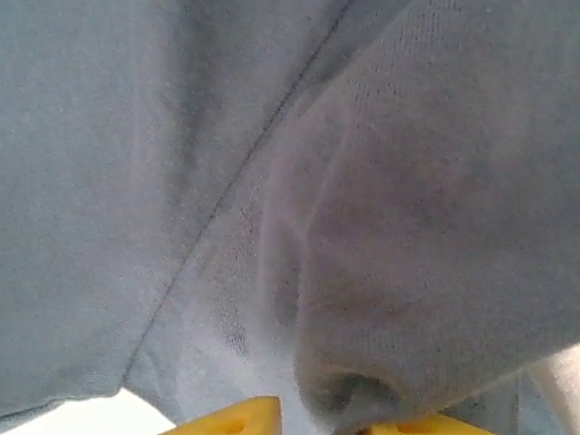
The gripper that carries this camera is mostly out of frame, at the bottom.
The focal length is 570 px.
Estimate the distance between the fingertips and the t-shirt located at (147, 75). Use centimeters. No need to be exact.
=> 10 centimeters.
